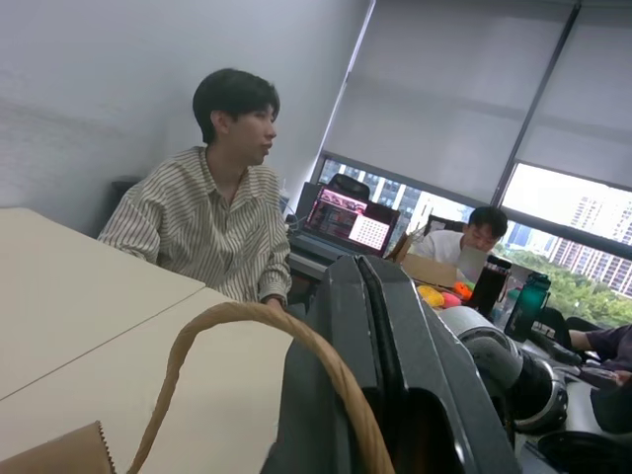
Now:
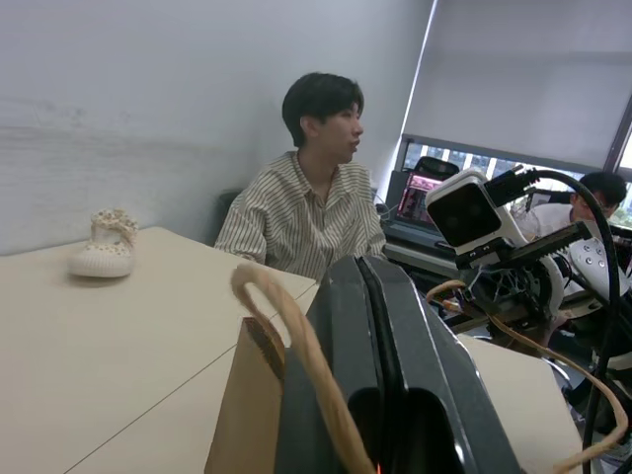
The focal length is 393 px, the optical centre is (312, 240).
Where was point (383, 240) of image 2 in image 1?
[287, 249]
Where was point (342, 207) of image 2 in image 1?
[247, 212]
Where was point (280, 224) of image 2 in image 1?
[179, 222]
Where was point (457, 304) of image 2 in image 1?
hidden
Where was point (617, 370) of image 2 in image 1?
hidden
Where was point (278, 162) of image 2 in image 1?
[184, 156]
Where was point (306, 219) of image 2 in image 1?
[208, 220]
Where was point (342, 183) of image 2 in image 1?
[250, 186]
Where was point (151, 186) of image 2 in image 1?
[22, 159]
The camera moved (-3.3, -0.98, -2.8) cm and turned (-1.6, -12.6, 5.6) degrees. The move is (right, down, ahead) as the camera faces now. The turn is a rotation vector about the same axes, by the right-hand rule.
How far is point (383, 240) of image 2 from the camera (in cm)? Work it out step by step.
Same point in image 1: (287, 249)
Lens distortion: small
Without the rotation = (287, 249) rotated by (1.6, 12.6, -5.6) degrees = (374, 236)
Disparity in x = 374 - 383 = -9 px, too small to triangulate
Estimated depth ≈ 129.2 cm
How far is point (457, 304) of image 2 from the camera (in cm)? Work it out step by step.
Same point in image 1: hidden, so can't triangulate
Estimated depth ≈ 27.8 cm
